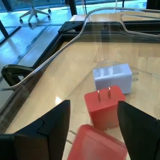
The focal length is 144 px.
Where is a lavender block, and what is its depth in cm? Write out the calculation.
Pixel: (113, 76)
Edges: (94, 78), (131, 78)
Apparent size = 131 - 94 = 37 px
Physical size: about 5.6 cm
Distance from the camera = focal length * physical size / apparent size = 144 * 5.6 / 37 = 21.8 cm
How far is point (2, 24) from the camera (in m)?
2.377
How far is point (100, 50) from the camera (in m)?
0.340
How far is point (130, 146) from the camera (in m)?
0.084
